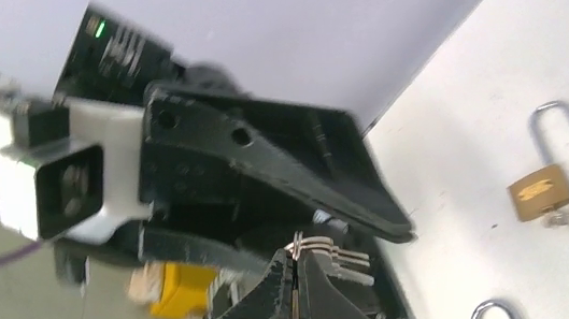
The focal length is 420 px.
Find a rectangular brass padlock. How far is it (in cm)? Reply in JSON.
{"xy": [541, 192], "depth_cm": 44.7}
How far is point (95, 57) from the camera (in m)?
0.231
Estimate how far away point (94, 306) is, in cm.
258.3
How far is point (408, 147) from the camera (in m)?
0.663
